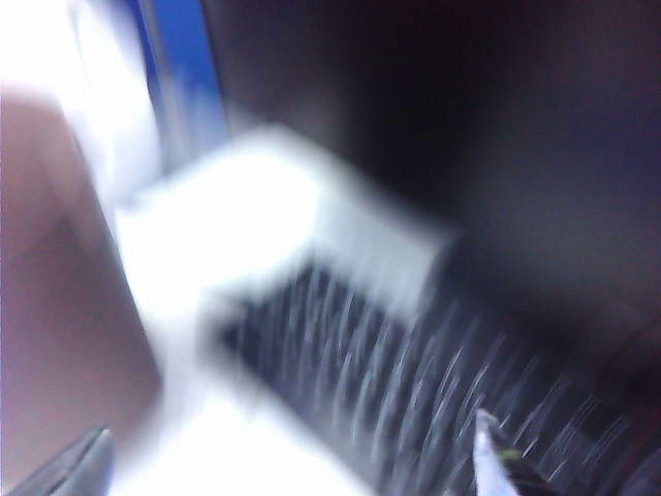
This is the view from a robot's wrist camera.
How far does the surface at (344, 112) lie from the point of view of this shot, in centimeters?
28.1 cm.
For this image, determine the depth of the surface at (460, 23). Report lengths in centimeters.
19.5 cm.
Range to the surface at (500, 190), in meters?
0.230 m.
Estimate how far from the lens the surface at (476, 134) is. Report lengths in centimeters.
22.0 cm.
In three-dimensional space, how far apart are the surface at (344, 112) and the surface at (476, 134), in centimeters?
9.0 cm.
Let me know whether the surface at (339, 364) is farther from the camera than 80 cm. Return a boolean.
False
